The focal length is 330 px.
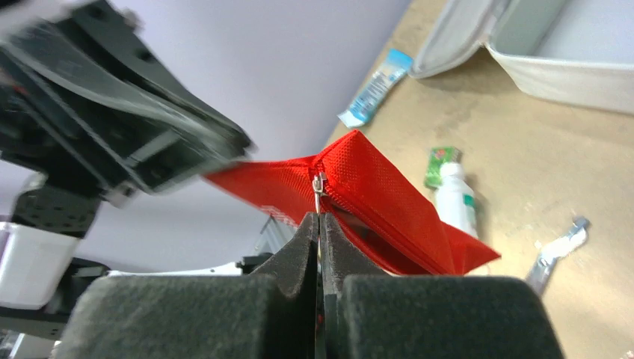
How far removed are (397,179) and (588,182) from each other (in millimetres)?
282

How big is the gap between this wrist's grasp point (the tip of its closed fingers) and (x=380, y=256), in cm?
3.4

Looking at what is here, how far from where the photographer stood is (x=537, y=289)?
31.5cm

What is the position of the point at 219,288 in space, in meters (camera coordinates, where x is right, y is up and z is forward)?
(-0.011, -0.011, 0.034)

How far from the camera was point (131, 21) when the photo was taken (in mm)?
191

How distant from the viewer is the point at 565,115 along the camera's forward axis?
0.353 meters

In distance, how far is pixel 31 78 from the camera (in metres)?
0.158

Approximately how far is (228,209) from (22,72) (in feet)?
1.999

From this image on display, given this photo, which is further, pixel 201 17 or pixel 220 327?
pixel 201 17

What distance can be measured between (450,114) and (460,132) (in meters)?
0.040

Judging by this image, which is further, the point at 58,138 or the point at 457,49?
the point at 457,49

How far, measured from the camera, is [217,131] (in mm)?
146

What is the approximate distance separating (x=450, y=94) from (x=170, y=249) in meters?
0.658

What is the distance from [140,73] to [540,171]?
1.262ft

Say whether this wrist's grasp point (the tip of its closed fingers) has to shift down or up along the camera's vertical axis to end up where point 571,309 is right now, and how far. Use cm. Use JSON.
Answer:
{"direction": "down", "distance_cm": 9.8}

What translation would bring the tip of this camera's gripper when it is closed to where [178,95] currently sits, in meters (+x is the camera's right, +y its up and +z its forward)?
(-0.069, 0.059, 0.008)

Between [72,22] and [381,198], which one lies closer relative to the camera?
[381,198]

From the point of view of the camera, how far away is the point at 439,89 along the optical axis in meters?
0.516

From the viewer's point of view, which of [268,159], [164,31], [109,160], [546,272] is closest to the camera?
[109,160]

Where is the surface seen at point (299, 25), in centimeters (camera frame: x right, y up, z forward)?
(-4.6, 31.0, 63.0)

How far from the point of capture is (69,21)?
16.2 centimetres

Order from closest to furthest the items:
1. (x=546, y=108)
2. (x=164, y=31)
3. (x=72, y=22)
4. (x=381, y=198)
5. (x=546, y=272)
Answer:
1. (x=381, y=198)
2. (x=72, y=22)
3. (x=546, y=272)
4. (x=546, y=108)
5. (x=164, y=31)

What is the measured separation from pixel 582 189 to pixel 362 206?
298 mm

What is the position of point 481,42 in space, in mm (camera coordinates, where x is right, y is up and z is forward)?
(181, 162, 366)

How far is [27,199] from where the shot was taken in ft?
0.857

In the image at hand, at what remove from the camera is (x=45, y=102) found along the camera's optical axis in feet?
0.533

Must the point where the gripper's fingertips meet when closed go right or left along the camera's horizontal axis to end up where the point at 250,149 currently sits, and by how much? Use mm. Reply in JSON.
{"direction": "left", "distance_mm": 32}
